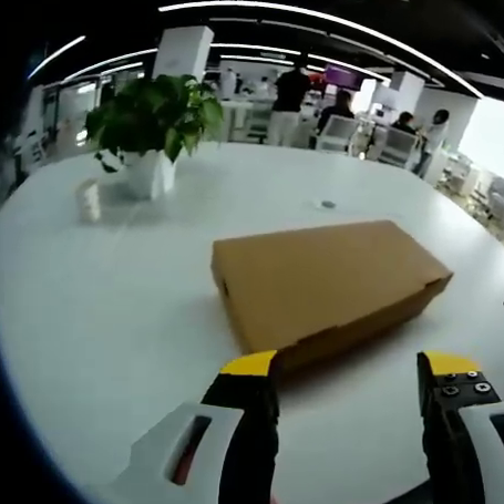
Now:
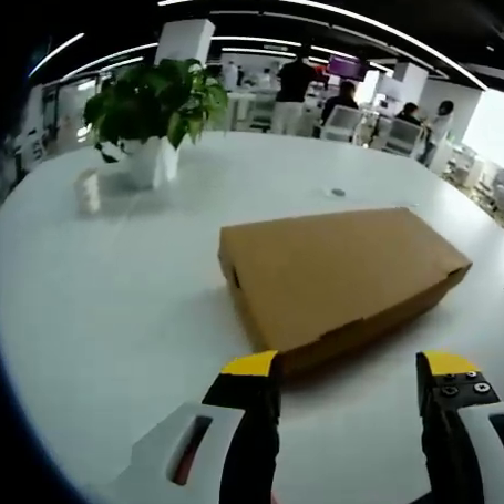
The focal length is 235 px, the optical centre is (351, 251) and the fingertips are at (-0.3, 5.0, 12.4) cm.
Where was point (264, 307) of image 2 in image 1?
[251, 313]
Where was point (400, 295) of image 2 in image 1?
[377, 304]
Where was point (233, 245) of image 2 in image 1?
[224, 257]
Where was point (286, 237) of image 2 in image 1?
[274, 250]
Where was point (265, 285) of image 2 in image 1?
[252, 294]
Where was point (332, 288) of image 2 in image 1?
[314, 297]
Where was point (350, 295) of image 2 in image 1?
[330, 304]
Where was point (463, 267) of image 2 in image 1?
[443, 278]
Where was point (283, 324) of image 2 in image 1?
[268, 329]
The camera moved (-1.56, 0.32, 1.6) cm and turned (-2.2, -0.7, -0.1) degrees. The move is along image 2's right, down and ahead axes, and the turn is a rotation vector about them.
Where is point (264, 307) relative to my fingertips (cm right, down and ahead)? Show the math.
Same point in image 1: (251, 313)
Lens distortion: too large to triangulate
Depth ≈ 17.0 cm
Right of the camera ≈ -6.7 cm
Down from the camera ≈ 4.3 cm
From the fingertips = (right, down, depth) − fingertips = (-6.7, 4.3, 17.0) − (-0.3, 5.0, 12.4) = (-6.4, -0.7, 4.6) cm
Between the fingers? no
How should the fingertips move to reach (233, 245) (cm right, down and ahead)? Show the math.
Same point in image 1: (224, 257)
Lens distortion: too large to triangulate
Depth ≈ 21.1 cm
Right of the camera ≈ -11.6 cm
Down from the camera ≈ -0.7 cm
From the fingertips = (right, down, depth) − fingertips = (-11.6, -0.7, 21.1) − (-0.3, 5.0, 12.4) = (-11.3, -5.7, 8.7) cm
Between the fingers? no
